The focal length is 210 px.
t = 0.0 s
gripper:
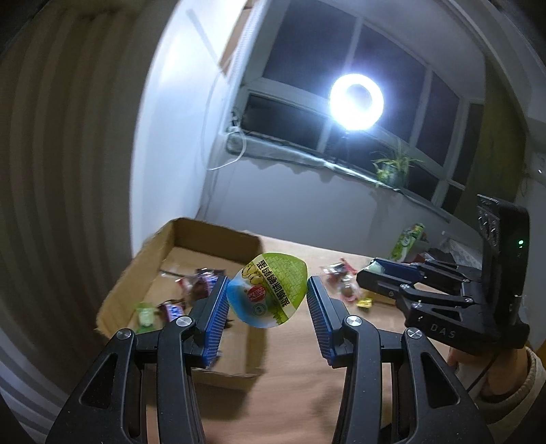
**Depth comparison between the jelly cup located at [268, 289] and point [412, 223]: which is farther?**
Point [412, 223] is the farther one.

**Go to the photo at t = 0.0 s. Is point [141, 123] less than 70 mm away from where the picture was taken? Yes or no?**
no

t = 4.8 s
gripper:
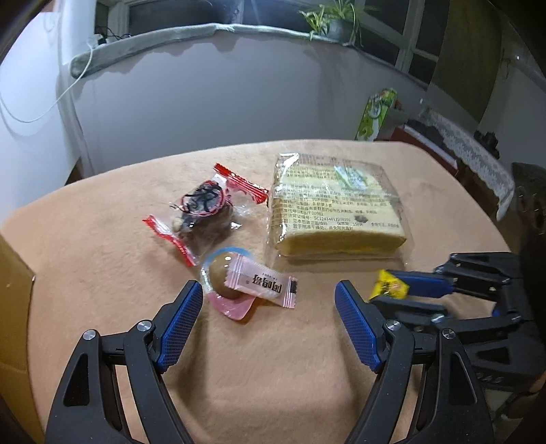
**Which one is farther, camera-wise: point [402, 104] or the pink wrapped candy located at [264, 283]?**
The farther one is point [402, 104].

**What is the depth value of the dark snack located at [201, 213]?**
I'd say 137 mm.

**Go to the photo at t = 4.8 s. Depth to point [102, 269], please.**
It's about 122 mm away.

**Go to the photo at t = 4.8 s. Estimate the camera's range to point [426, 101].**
About 782 mm from the camera.

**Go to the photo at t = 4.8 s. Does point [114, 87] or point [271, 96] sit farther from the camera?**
Point [271, 96] is further.

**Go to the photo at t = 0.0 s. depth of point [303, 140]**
Looks like 1560 mm.

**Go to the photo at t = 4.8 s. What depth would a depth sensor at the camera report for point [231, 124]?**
The depth is 613 mm.

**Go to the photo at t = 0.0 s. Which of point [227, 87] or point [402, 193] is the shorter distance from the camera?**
Point [227, 87], I think.

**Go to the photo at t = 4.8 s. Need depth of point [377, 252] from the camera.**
About 155 mm from the camera.

